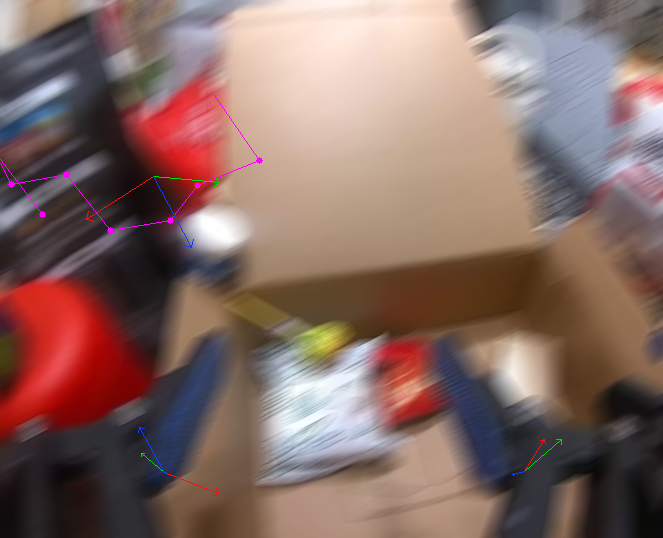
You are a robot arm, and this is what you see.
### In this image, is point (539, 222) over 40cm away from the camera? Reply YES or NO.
NO

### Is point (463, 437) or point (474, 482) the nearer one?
point (463, 437)

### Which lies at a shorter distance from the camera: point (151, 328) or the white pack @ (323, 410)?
the white pack @ (323, 410)

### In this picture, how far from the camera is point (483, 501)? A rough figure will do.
about 20cm

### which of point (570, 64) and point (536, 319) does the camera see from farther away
point (570, 64)

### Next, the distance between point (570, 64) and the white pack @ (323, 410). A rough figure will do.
about 73cm

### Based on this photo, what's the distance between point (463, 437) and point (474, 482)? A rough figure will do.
about 17cm

